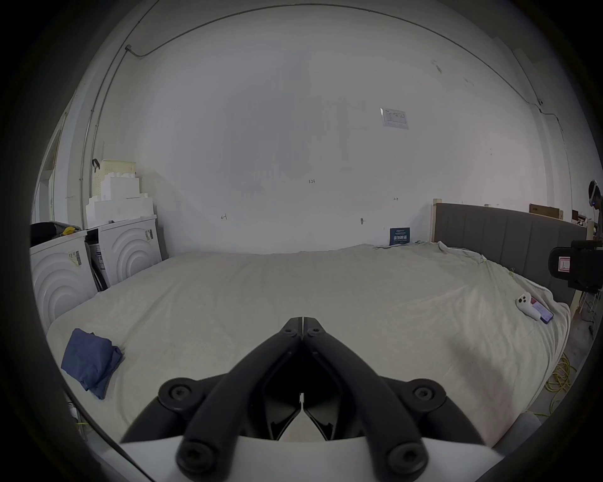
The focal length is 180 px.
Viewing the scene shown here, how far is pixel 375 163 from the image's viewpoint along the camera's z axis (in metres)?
1.098

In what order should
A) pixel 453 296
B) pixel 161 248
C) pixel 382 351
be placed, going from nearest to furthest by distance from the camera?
1. pixel 382 351
2. pixel 453 296
3. pixel 161 248

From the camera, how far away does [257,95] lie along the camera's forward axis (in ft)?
3.233

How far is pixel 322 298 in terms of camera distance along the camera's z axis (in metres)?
0.559

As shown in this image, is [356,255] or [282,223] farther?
[282,223]

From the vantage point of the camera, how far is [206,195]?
1155 millimetres

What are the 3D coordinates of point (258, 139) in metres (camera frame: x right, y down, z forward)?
(-0.302, -0.704, 1.070)

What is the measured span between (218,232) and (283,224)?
490 mm

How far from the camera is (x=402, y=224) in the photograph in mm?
1183

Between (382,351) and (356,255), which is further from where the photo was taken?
(356,255)

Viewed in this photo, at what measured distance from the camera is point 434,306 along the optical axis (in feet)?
1.392

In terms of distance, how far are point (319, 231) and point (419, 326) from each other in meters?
0.904

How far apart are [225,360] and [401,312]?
0.477 m

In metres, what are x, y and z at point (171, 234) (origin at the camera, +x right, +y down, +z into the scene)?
(-1.087, -0.056, 1.221)

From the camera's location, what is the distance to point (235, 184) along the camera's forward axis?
44.87 inches

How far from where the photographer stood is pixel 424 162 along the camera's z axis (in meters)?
1.077

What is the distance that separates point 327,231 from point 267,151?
2.259 ft

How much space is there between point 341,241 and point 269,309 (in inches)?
32.39

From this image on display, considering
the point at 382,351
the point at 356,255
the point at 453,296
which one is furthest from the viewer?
the point at 356,255

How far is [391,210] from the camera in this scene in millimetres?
1166

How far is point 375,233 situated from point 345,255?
36.6cm

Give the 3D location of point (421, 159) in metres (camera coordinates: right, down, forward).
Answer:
(0.919, -0.631, 1.074)

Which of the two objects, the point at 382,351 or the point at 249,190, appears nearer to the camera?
the point at 382,351
